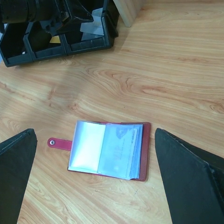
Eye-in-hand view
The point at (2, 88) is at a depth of 24 inches.
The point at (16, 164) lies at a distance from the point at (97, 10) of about 19 inches.
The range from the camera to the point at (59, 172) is 16 inches.
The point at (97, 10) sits 20 inches from the camera.
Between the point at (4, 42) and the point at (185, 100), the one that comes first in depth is the point at (185, 100).
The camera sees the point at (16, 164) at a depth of 4 inches.
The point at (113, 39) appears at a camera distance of 19 inches.
